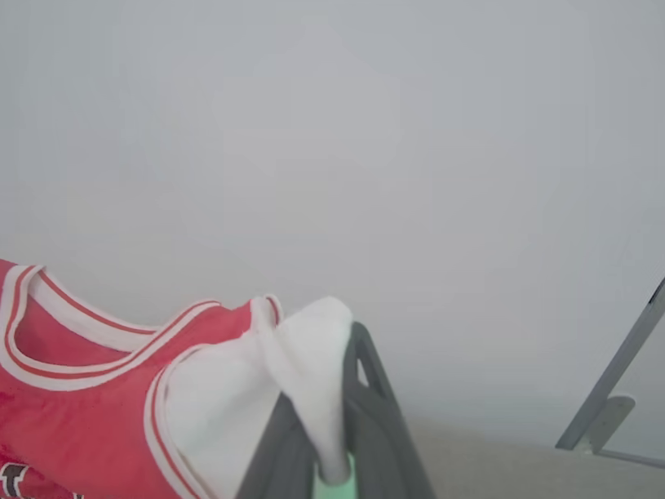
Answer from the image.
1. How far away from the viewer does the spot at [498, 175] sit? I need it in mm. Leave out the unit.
441
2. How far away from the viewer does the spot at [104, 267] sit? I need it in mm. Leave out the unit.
641
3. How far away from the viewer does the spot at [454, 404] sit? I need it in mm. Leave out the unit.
649
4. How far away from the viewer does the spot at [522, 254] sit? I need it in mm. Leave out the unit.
484
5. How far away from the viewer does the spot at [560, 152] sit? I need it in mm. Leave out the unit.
416
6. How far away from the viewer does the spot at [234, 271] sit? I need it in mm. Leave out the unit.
591
